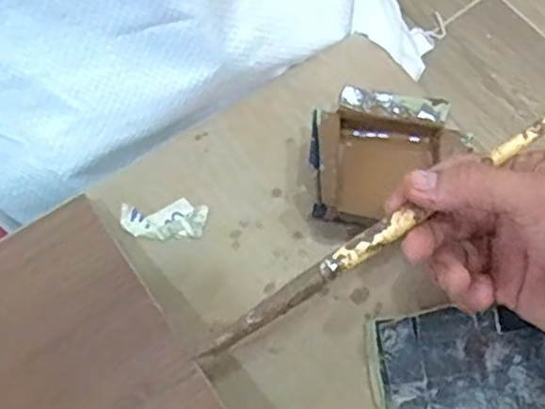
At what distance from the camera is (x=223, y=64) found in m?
0.389

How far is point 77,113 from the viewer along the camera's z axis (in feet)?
1.271

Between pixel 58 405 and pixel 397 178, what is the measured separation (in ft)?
0.732

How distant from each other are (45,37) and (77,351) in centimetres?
15.5

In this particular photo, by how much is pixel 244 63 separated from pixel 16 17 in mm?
122

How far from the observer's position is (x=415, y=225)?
1.068 ft

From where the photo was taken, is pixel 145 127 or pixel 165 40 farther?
pixel 145 127

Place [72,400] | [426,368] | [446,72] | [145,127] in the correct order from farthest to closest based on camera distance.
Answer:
1. [446,72]
2. [145,127]
3. [426,368]
4. [72,400]

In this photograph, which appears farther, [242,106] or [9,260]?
[242,106]

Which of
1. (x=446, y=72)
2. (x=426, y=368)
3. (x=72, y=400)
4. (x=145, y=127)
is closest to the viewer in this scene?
(x=72, y=400)

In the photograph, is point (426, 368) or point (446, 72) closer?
point (426, 368)

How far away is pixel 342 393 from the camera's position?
0.368 metres

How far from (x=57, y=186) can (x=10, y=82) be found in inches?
3.07

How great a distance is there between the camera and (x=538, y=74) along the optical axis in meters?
0.822

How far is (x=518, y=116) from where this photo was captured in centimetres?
79.9

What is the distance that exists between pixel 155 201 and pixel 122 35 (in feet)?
0.314

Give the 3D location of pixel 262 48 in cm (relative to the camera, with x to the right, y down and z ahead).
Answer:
(-0.6, -8.9, 40.4)

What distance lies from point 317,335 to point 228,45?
0.534 ft

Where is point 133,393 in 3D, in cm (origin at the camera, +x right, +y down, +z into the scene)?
(-6.1, 8.3, 31.1)

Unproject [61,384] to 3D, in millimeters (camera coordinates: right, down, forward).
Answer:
(-96, 81, 321)

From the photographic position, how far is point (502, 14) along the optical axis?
0.858m

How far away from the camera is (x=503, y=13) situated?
33.80 inches

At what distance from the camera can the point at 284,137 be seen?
42.1 centimetres
